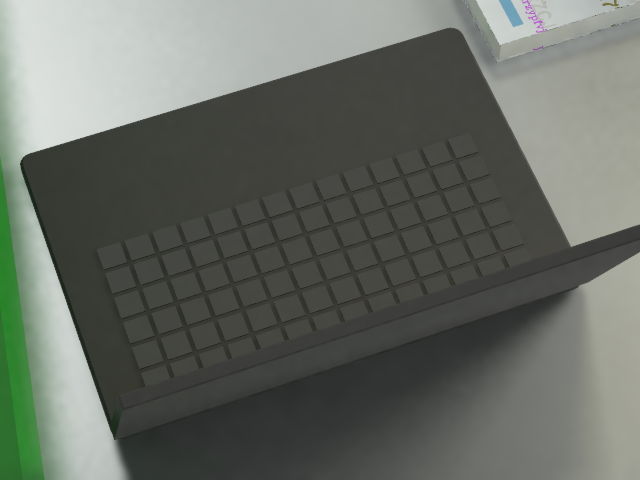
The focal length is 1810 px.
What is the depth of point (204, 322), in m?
1.153
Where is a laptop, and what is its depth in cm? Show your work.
Position in the image: (298, 230)
Edges: (66, 299), (520, 148)
Apparent size = sqrt((520 - 66)^2 + (299 - 148)^2) = 478 px
True size ≈ 32.0 cm
Depth = focal length * true size / apparent size = 1810 * 32.0 / 478 = 121.2 cm
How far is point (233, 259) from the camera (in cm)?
117.6
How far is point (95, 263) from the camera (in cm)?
117.4
